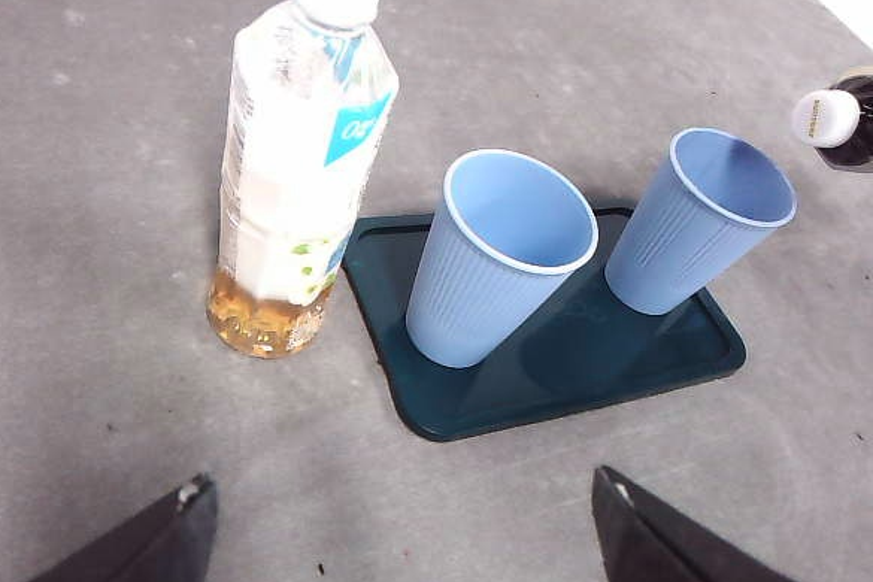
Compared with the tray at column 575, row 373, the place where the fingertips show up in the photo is lower.
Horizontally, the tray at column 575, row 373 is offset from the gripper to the right.
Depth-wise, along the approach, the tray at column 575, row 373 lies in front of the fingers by 11.2 inches.
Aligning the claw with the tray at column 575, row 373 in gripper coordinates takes 4.1 inches to the right and 4.1 inches down.
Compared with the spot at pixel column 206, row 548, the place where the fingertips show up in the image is higher.
